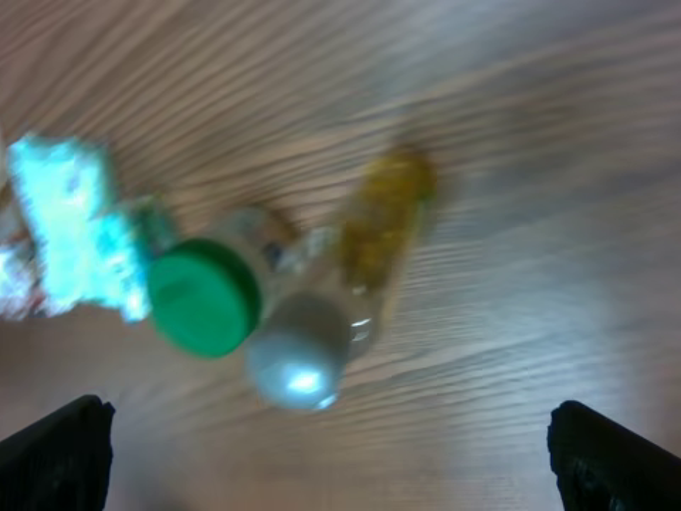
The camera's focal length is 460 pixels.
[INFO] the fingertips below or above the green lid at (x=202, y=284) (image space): below
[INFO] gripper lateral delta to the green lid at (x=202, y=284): left by 2.9 inches
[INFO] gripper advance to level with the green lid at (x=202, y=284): 5.5 inches
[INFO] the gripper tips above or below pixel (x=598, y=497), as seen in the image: above
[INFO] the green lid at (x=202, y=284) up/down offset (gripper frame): down by 1.7 inches
